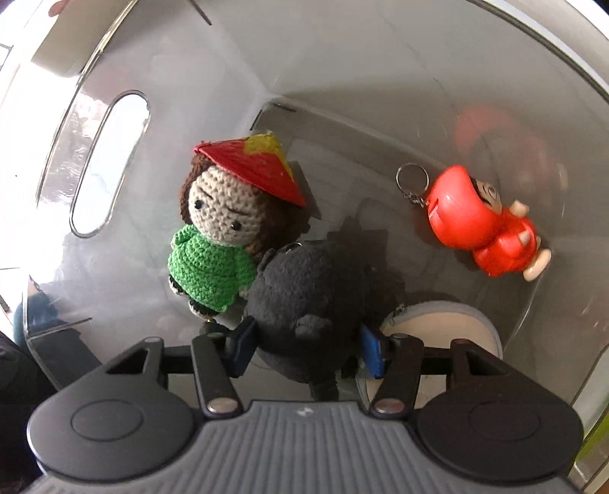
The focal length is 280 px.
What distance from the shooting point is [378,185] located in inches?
6.75

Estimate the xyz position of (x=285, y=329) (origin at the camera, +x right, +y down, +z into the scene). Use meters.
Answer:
(-0.010, 0.030, 0.118)

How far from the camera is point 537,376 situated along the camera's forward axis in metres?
0.161

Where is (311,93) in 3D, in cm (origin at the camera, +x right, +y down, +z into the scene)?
(0.2, -11.5, 17.2)

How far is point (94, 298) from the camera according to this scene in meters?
0.222

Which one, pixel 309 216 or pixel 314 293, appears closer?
pixel 314 293

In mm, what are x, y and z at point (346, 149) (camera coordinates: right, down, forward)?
(25, -71, 173)

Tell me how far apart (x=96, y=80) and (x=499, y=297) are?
0.442m

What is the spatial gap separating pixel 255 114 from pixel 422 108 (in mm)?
115

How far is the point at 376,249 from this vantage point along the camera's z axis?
175mm

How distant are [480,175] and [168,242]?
9.02 inches

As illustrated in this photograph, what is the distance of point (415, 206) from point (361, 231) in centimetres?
3.9

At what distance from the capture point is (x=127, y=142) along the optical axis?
7.89 inches

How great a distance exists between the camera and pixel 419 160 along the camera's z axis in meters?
0.165

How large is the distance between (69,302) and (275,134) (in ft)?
0.938

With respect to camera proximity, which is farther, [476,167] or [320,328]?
[476,167]

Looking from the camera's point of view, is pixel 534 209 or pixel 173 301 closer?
pixel 534 209

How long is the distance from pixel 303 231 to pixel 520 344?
0.183 meters

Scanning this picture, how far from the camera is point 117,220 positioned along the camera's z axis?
208 millimetres

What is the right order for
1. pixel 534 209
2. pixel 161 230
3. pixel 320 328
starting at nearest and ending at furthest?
pixel 320 328, pixel 534 209, pixel 161 230

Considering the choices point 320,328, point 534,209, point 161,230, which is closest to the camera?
point 320,328

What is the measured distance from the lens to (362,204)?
6.86 inches

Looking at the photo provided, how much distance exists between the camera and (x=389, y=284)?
6.92 inches
